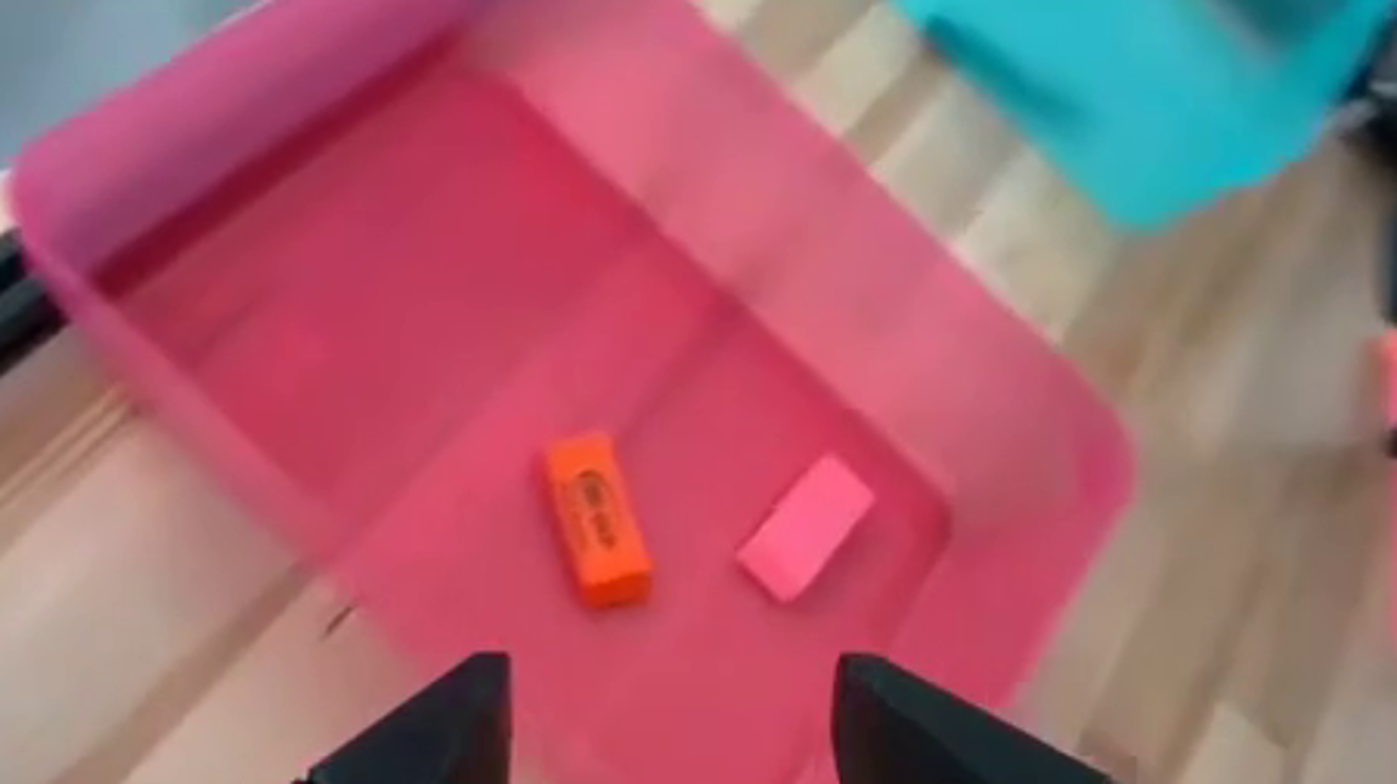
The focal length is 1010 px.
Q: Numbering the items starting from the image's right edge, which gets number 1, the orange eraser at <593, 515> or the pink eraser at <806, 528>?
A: the pink eraser
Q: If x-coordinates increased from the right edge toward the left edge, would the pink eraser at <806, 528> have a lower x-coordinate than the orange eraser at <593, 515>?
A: yes
